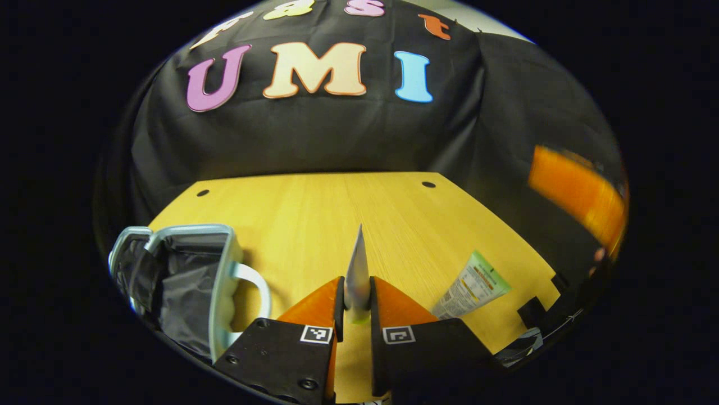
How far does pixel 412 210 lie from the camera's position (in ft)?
1.48

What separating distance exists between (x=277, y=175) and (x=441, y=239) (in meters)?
0.57

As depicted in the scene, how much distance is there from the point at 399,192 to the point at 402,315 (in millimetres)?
485

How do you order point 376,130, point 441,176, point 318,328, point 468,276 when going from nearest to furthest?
1. point 318,328
2. point 468,276
3. point 376,130
4. point 441,176

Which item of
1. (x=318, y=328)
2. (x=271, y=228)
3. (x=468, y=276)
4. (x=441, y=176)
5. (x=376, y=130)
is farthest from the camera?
(x=441, y=176)

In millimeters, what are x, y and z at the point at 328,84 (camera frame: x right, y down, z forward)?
(-101, -452, 458)

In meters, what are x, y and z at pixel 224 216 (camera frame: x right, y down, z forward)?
(-0.345, 0.030, 0.369)

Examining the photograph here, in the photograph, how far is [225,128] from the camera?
17.58 inches

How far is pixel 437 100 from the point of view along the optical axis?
55.7cm

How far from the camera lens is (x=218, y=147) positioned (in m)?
0.48

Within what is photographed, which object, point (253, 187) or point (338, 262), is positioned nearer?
point (338, 262)

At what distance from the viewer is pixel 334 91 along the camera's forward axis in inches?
18.87

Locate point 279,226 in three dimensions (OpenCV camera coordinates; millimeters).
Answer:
(-172, 50, 361)

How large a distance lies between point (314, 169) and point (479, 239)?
58.2cm

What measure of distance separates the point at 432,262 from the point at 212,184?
0.77 metres

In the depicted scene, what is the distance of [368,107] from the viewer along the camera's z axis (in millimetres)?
536

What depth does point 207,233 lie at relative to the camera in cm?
22.2

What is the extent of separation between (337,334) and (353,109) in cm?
64.4

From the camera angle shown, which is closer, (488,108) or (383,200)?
(383,200)

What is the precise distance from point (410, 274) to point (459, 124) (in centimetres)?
75.3

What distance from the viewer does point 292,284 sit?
0.24 m

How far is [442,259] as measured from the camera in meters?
0.30

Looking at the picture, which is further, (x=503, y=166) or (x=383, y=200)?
(x=503, y=166)
